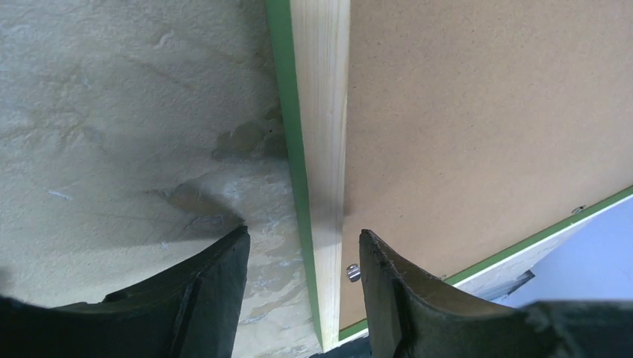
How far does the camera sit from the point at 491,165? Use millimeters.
About 184 mm.
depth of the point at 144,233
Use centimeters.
About 12.4 cm from the camera.
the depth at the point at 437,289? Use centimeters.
It's roughly 8.0 cm from the lens.
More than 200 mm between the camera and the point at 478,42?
no
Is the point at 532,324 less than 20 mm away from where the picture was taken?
no
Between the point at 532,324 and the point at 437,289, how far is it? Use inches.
Around 1.8 in, point to point.
